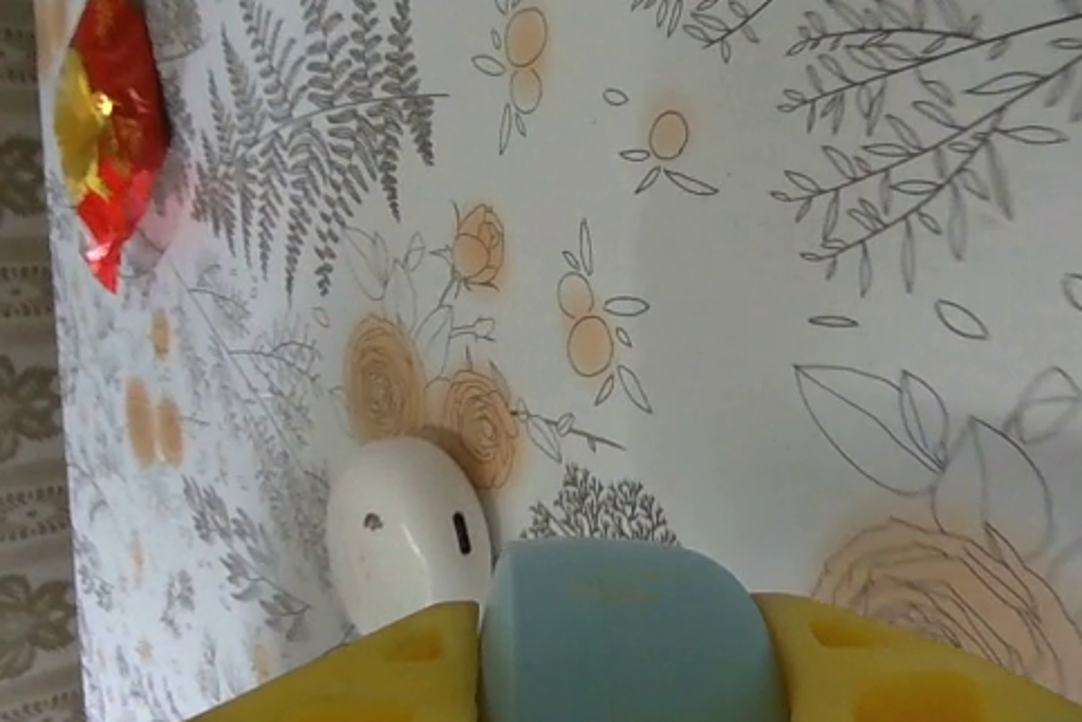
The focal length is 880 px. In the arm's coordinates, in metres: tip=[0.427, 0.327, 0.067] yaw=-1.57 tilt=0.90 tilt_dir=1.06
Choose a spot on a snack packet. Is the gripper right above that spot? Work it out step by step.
Snack packet: at (108, 119)
Where the gripper would land: (864, 549)
Gap right in the image ≈ -0.287 m
Gap up in the image ≈ 0.099 m
Image right, in the arm's axes = (cos(yaw), sin(yaw)) = (cos(-1.57), sin(-1.57)) = (0.001, -1.000)
Image up, in the arm's axes = (-sin(yaw), cos(yaw)) = (1.000, 0.001)
Move = gap right × image right + gap up × image up = -0.287 × (0.001, -1.000) + 0.099 × (1.000, 0.001) = (0.099, 0.287) m
Goal = tip + move = (0.427, 0.327) + (0.099, 0.287) = (0.526, 0.614) m
Length of the move = √(0.099² + 0.287²) = 0.304 m
Lined up (within 0.02 m)? 0.304 ≥ 0.02, so no
